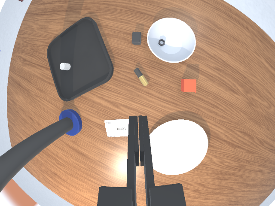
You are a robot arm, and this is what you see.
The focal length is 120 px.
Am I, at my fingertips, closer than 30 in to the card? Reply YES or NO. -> YES
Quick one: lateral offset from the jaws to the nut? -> right 2.7 in
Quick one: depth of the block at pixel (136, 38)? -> ~11.2 in
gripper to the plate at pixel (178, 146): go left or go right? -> right
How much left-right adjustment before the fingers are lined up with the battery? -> right 0.5 in
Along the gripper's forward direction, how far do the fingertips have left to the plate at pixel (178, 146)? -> ~5.2 in
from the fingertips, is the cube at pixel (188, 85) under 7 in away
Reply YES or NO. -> NO
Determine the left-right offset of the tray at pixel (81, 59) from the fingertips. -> left 6.4 in
